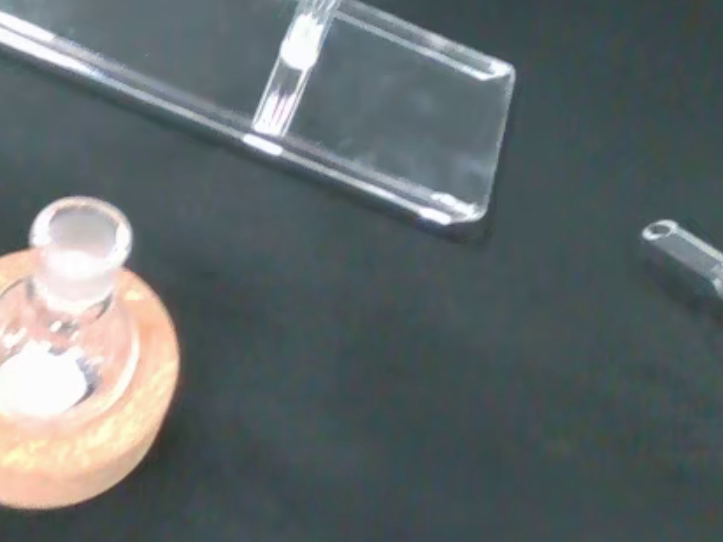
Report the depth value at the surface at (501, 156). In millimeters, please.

Depth: 489 mm.

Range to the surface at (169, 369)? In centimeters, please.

Roughly 35.2 cm.

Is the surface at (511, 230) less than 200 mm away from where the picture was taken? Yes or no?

No.

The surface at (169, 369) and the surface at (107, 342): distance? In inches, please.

About 1.0 in.

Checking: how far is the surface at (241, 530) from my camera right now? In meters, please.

Looks like 0.364 m.

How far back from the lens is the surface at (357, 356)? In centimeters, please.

That's 41.1 cm.

